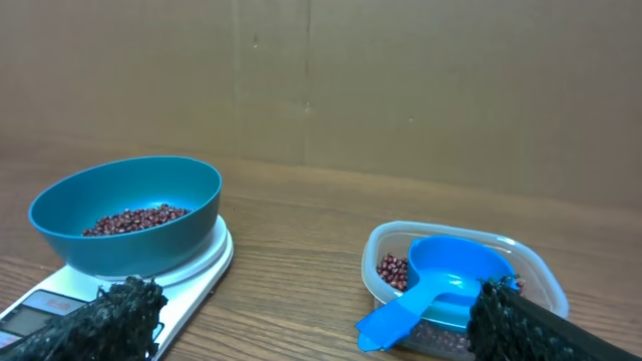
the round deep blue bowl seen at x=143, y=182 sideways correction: left 21 cm
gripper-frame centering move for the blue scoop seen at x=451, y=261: right 13 cm / down 14 cm
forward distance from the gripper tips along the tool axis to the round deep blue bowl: 28 cm
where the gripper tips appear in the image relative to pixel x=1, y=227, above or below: below
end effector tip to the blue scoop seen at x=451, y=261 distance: 27 cm
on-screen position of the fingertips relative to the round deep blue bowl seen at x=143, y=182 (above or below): below
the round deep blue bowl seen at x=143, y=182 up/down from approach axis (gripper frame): down 10 cm
